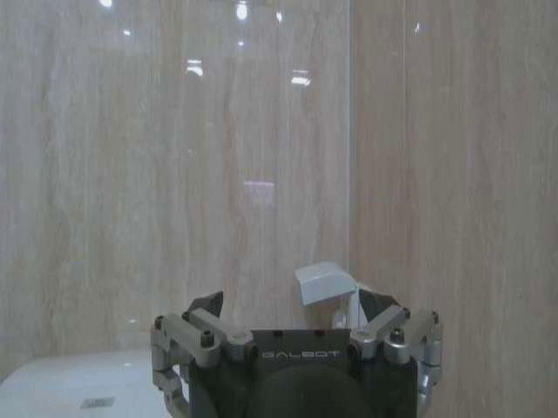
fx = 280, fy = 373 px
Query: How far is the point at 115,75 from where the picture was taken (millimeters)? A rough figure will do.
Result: Approximately 630 mm
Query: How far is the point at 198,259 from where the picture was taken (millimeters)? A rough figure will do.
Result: Approximately 620 mm
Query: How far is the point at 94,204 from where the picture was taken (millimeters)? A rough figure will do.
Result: Approximately 606 mm
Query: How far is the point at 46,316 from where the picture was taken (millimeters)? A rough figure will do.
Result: Approximately 581 mm
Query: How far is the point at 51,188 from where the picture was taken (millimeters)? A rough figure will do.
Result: Approximately 599 mm
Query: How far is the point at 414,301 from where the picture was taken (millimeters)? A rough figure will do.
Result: Approximately 420 mm
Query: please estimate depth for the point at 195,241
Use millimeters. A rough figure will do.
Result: Approximately 622 mm
